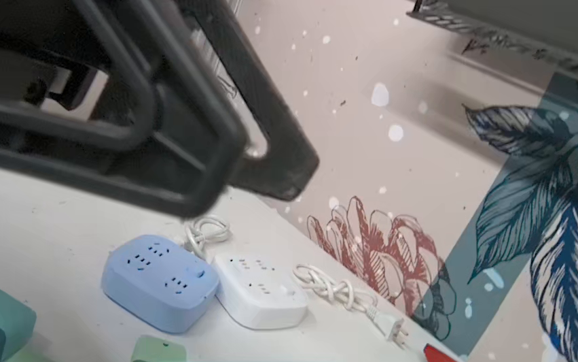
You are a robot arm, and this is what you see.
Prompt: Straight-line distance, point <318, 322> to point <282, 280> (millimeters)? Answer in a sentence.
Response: It comes to 67 mm.

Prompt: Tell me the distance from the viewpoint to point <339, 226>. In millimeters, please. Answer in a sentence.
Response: The camera is 757 mm from point <339, 226>.

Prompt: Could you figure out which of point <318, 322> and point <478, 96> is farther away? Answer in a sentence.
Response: It would be point <478, 96>.

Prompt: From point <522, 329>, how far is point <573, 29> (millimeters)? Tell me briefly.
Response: About 350 mm apart.

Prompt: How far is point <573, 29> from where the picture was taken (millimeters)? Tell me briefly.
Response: About 450 mm from the camera.

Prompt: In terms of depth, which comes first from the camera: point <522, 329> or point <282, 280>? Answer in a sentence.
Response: Point <282, 280> is closer to the camera.

